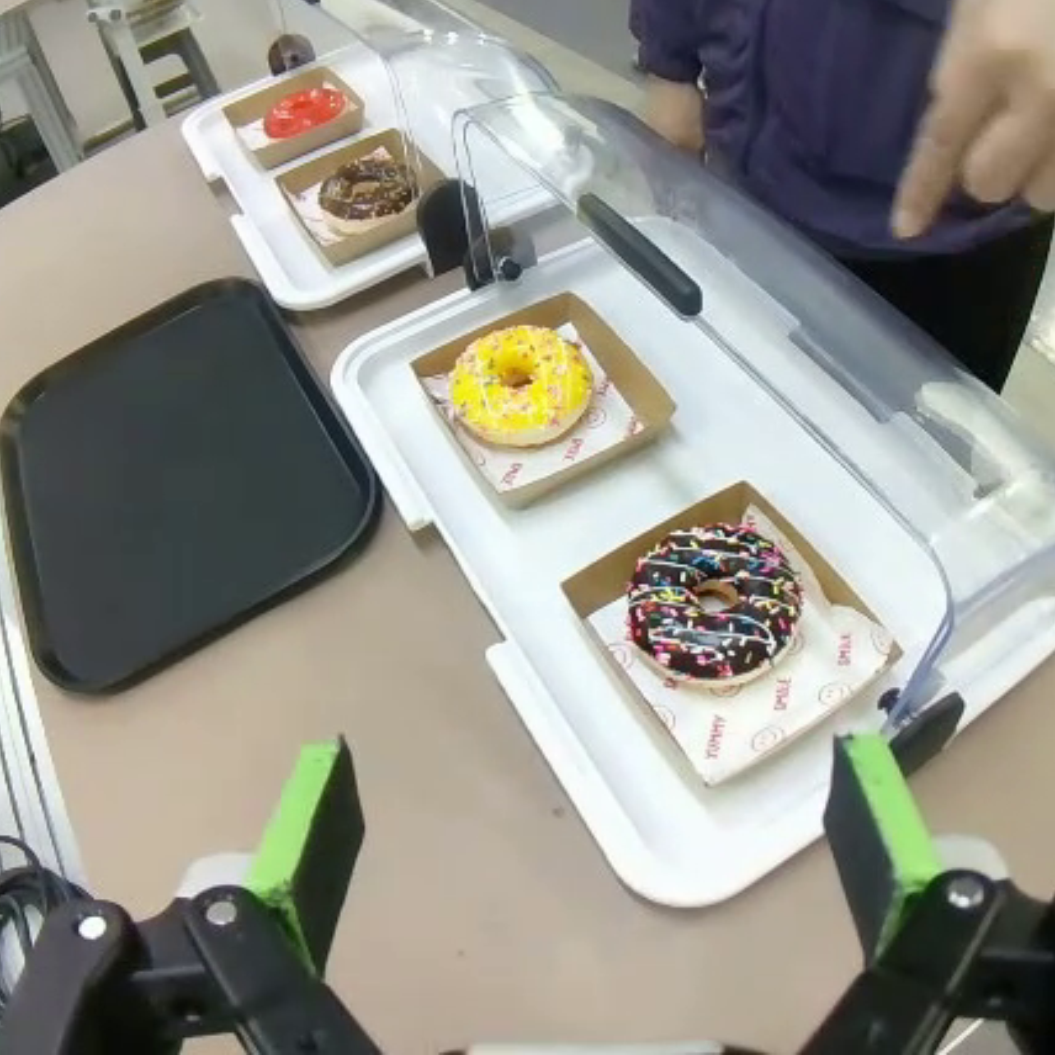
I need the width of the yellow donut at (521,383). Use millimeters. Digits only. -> 93
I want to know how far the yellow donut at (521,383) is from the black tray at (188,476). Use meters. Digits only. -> 0.252
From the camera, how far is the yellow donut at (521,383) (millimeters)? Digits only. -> 605
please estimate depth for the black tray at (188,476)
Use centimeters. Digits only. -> 60.9
